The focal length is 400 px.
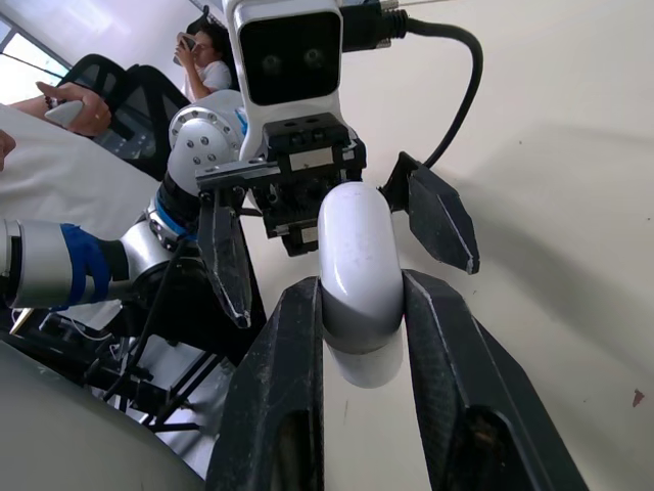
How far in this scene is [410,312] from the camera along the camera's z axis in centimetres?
8.8

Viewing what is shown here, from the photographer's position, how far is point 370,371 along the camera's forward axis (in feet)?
0.366

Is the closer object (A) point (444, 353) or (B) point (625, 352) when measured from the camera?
(A) point (444, 353)

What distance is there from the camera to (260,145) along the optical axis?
0.617ft

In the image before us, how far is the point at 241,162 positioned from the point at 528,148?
195 millimetres

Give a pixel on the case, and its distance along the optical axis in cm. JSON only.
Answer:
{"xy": [357, 261], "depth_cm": 9.3}

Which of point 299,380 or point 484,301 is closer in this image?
point 299,380

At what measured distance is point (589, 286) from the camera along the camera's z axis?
0.625ft

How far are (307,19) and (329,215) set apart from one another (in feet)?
0.295

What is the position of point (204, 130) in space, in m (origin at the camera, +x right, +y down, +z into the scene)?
(-0.093, -0.087, 0.292)

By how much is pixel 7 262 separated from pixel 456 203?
336 millimetres

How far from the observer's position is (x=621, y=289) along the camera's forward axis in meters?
0.179

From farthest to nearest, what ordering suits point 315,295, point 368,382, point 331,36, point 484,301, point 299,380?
point 484,301 > point 331,36 > point 368,382 > point 315,295 > point 299,380

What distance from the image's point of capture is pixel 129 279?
37.0 centimetres

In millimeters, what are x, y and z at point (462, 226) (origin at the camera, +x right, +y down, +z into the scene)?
(44, -7, 134)

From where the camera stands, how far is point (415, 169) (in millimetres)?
181

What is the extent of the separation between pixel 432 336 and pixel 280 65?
0.431 ft

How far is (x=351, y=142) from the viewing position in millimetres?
182
